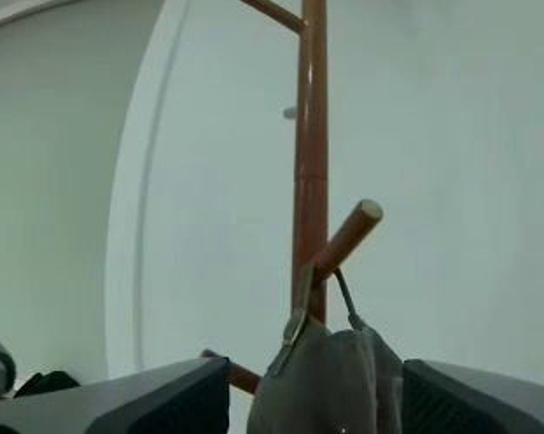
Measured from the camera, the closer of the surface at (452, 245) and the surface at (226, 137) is the surface at (452, 245).
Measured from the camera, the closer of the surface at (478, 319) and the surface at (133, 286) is the surface at (478, 319).
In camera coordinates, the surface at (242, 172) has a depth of 0.807 metres.
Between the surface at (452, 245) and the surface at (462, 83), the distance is 0.522 metres.
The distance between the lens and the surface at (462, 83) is 0.645 metres.
